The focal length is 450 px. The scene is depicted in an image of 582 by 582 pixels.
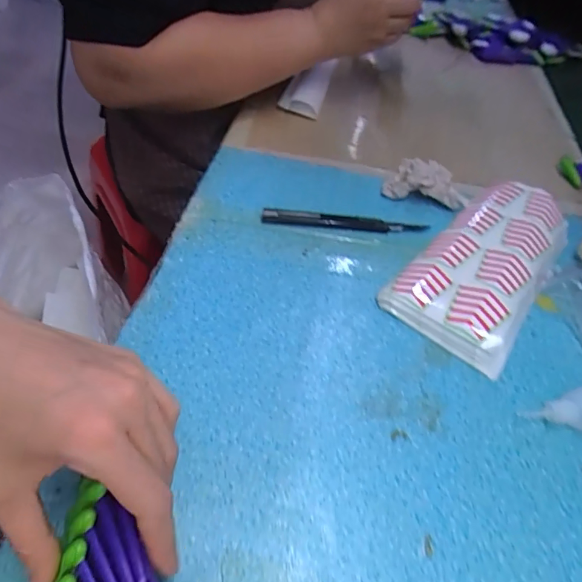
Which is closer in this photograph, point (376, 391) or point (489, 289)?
point (376, 391)

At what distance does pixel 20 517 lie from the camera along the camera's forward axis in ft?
0.629

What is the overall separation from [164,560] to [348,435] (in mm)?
137

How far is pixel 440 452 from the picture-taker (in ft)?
0.980

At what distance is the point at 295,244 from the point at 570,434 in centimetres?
26.0

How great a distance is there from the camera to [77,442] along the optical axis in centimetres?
17.9

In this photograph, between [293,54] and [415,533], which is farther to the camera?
[293,54]

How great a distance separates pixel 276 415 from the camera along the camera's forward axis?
0.994 feet

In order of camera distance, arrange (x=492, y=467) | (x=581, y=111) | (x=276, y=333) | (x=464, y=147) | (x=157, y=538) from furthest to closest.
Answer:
(x=581, y=111), (x=464, y=147), (x=276, y=333), (x=492, y=467), (x=157, y=538)

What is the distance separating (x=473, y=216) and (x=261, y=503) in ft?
1.073

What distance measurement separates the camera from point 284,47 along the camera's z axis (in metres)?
0.501

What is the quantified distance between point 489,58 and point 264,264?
650 millimetres

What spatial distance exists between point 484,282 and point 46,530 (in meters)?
0.338

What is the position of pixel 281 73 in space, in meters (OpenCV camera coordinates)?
(-0.012, -0.257, 0.527)

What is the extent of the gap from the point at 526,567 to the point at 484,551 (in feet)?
0.079

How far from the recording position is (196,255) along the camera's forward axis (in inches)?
15.34

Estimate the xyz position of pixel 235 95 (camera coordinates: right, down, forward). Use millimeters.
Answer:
(-65, -227, 521)

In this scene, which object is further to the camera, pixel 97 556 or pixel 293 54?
pixel 293 54

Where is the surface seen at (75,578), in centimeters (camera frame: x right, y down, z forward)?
(-9.6, 12.9, 20.1)

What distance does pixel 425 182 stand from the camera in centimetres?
45.0

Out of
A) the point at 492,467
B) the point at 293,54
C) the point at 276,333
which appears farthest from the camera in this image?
the point at 293,54

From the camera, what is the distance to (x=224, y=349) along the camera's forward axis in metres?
0.333

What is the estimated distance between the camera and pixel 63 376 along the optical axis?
0.633 ft
